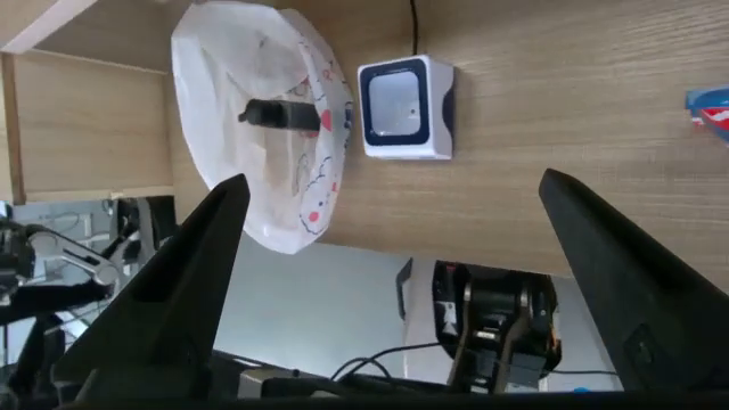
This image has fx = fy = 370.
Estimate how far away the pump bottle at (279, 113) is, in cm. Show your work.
Physical span ≈ 3.5 cm
Edges: (278, 128), (281, 100)
Span in the image = √((281 - 278)² + (128 - 100)²) = 28 px
Depth = focal length × physical span / span in the image = 370 × 3.5 / 28 = 46.2 cm
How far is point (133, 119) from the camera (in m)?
0.764
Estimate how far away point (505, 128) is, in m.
0.390
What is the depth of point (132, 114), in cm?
76.1
